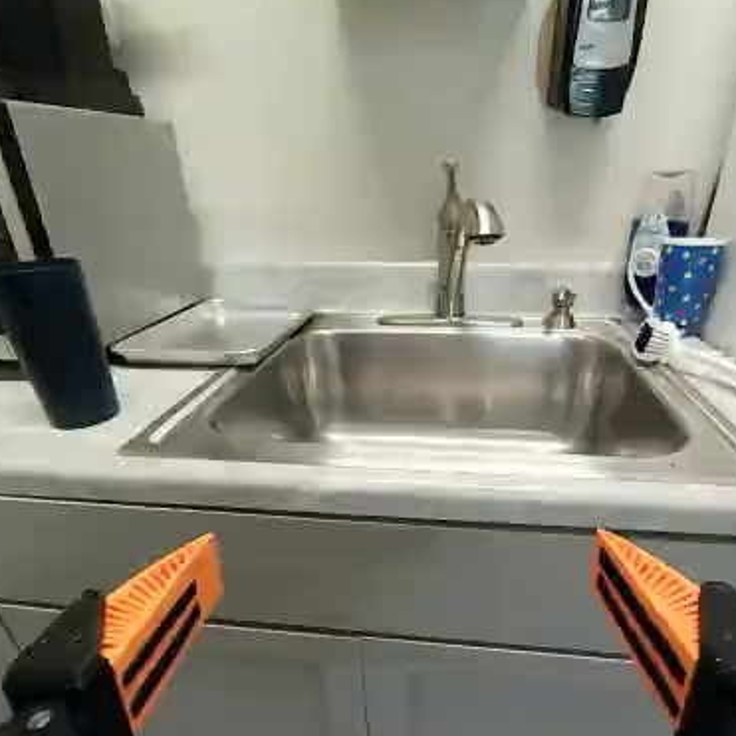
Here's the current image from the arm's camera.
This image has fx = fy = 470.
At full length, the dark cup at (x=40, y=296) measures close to 169 mm.
